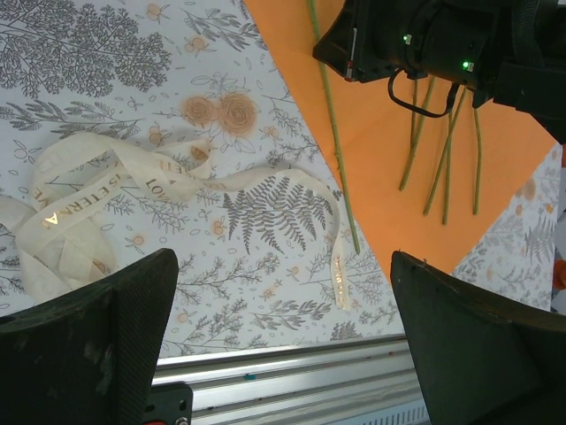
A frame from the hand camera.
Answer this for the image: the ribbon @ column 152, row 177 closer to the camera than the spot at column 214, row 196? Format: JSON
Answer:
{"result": true}
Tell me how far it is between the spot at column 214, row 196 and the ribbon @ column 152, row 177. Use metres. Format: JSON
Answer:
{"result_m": 0.08}
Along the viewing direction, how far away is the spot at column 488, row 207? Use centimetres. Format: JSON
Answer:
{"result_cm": 60}
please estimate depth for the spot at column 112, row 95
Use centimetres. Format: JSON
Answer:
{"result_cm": 31}
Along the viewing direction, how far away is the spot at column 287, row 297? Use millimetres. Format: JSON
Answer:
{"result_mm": 406}
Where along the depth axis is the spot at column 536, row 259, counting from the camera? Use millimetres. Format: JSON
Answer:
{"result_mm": 688}
